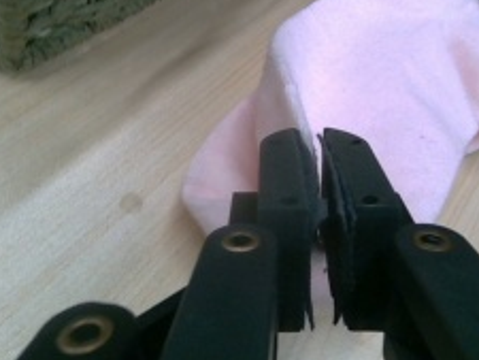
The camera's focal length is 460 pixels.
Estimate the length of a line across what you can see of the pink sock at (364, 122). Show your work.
Physical size ≈ 8.1 cm
Endpoints: (273, 41), (446, 196)
Size in the image = √((446 - 273)² + (196 - 41)²) = 232 px
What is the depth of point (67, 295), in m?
0.11
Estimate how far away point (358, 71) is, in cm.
17.5
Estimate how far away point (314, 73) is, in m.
0.16
